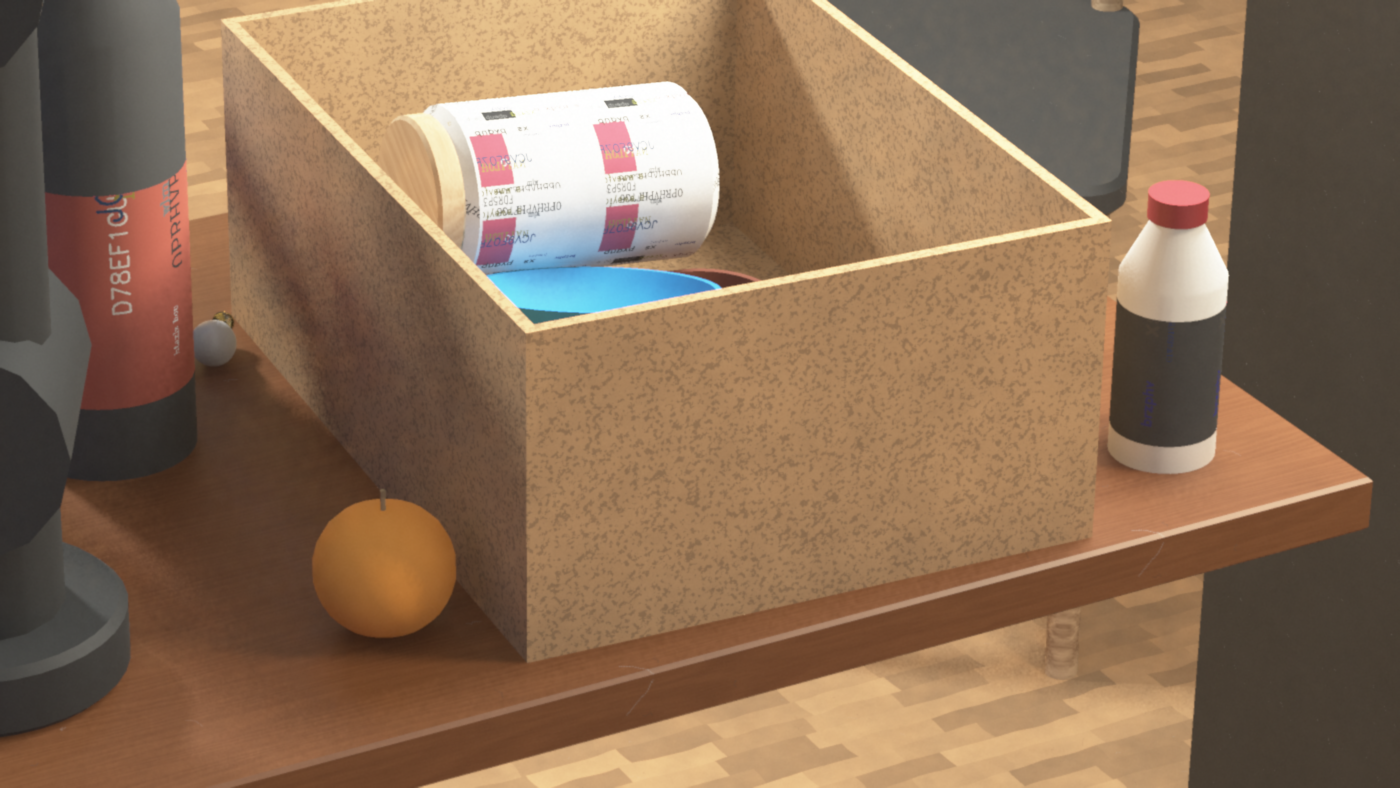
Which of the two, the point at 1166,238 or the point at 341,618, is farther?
the point at 1166,238

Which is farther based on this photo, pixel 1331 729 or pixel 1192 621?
pixel 1192 621

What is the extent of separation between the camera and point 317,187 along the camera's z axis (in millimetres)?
2219

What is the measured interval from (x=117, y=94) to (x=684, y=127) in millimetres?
289

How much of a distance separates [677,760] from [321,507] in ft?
4.98

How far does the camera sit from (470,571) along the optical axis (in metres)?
2.12

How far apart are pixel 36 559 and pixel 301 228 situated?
309 millimetres

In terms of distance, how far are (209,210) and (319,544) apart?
260.2cm

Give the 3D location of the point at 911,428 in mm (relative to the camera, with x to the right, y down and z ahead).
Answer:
(100, 16, 2107)

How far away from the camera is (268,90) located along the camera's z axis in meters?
2.26

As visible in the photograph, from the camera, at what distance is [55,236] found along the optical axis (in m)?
2.16

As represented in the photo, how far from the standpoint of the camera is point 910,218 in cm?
228.8

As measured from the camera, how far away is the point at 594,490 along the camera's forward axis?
204.4cm

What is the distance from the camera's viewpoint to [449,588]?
2074mm

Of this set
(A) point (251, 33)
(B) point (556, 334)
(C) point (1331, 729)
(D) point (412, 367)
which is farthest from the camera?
(C) point (1331, 729)

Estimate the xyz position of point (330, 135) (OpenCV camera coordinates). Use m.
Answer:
(-0.181, -0.126, 2.187)

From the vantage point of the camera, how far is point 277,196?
2280 mm
